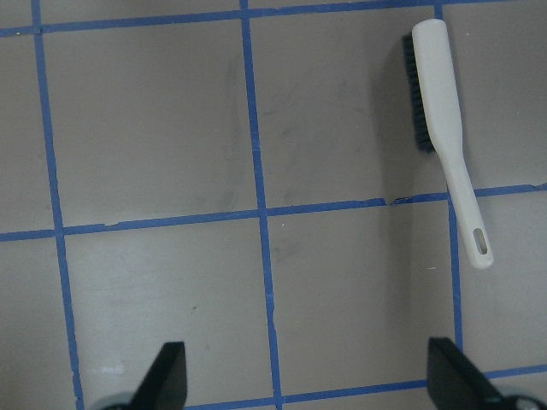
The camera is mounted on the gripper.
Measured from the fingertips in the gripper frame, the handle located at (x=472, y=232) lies 195 mm to the right, 5 mm up and 259 mm forward.
